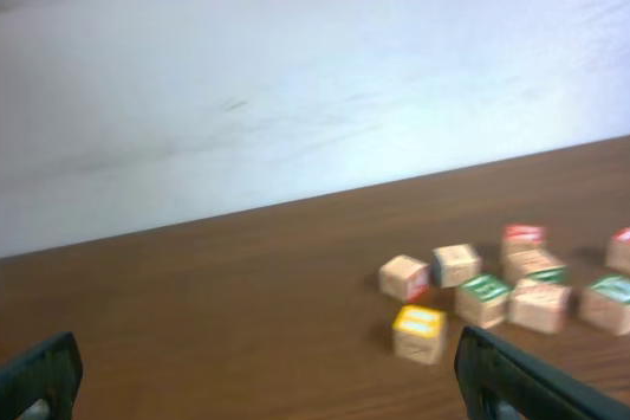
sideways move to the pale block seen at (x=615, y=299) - 26.3 centimetres to the right
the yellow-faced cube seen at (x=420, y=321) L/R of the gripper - Right
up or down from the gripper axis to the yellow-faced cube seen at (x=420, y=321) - Down
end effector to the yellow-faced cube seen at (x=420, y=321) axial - 16.7 centimetres
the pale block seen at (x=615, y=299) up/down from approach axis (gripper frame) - 11.4 centimetres down
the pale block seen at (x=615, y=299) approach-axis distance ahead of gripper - 16.1 centimetres
